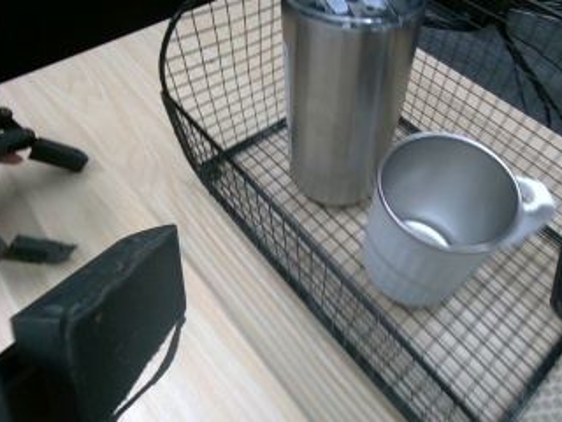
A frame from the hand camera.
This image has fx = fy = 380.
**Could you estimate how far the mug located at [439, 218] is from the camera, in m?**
0.318 m.

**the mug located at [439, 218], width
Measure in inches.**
4.5 in.

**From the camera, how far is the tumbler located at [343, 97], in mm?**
236 mm.

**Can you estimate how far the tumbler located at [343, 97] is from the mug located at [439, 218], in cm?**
13.9 cm.

